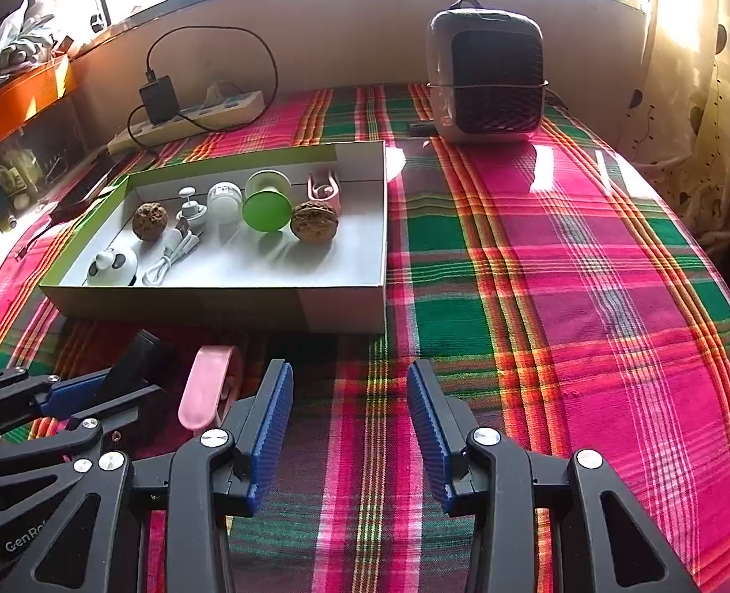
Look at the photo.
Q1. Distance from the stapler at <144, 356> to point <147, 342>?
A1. Around 8 millimeters

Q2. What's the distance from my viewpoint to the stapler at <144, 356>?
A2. Around 145 millimeters

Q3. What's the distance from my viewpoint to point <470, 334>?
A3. Around 172 millimeters

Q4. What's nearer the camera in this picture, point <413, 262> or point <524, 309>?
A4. Point <524, 309>

